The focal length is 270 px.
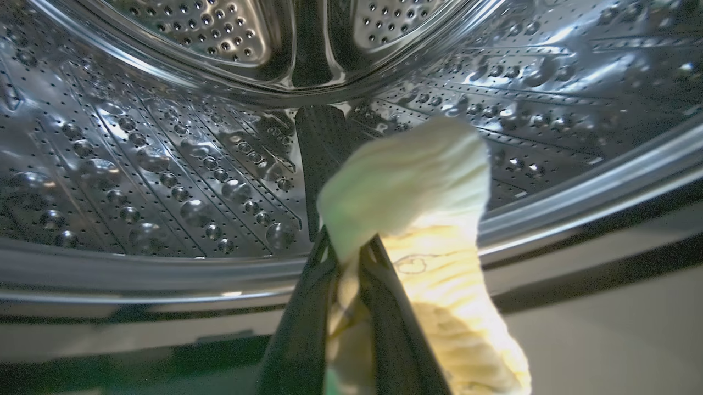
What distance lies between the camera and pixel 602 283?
11.5 cm
